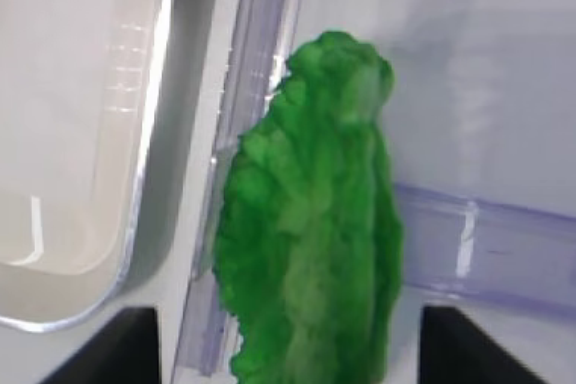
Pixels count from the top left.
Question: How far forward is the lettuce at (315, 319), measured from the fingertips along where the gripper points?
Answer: 2.4 cm ahead.

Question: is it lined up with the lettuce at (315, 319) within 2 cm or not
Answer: yes

